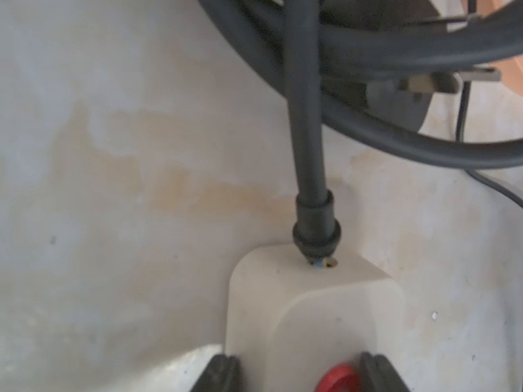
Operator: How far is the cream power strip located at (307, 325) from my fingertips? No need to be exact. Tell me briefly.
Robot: Estimated at 22 millimetres.
